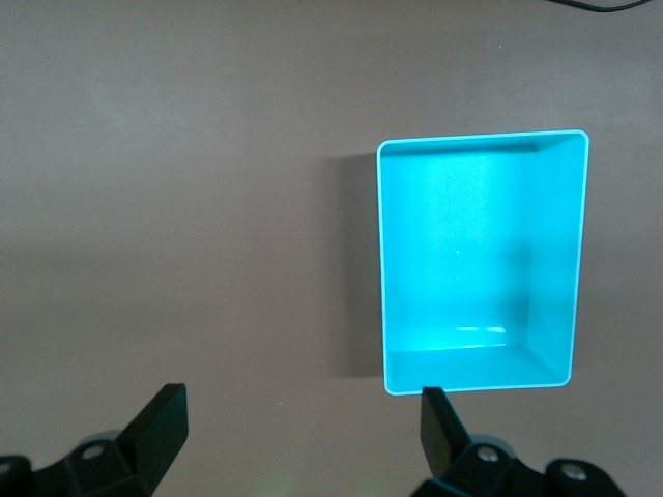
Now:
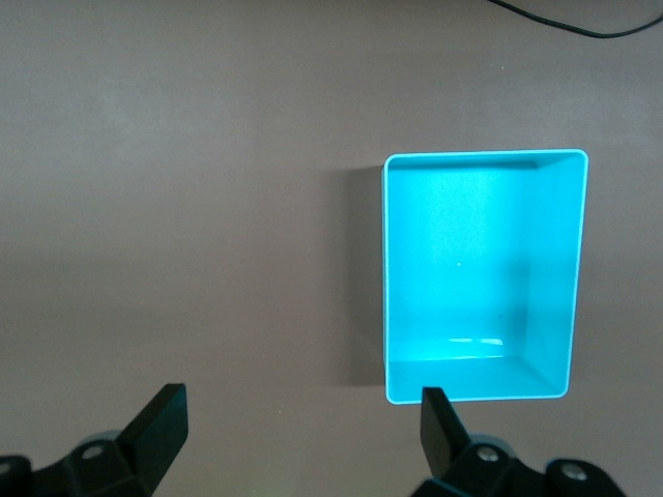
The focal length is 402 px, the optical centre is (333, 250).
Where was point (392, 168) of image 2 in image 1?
[385, 154]
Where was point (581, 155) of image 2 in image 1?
[582, 137]
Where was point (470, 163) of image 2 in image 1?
[468, 147]
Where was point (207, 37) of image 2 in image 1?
[194, 24]
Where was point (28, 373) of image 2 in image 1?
[28, 369]
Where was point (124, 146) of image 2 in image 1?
[114, 139]
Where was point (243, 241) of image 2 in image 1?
[238, 233]
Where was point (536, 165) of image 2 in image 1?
[536, 148]
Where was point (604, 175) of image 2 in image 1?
[607, 157]
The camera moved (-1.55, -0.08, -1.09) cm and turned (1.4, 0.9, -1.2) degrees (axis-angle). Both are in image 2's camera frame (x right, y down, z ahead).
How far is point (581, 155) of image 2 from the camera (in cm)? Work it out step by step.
In image 1: (582, 137)
Lens distortion: small
Corrected for the turn = (582, 137) rotated by (-1.4, -0.9, 1.2) degrees = (574, 154)
Disparity in x = 574 − 581 = -7 px, too small to triangulate
Estimated depth ≈ 47.6 cm
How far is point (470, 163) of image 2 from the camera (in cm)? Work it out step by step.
In image 1: (468, 147)
Lens distortion: small
Corrected for the turn = (468, 147) rotated by (-1.4, -0.9, 1.2) degrees = (462, 161)
Disparity in x = 462 − 470 = -8 px, too small to triangulate
Estimated depth ≈ 56.4 cm
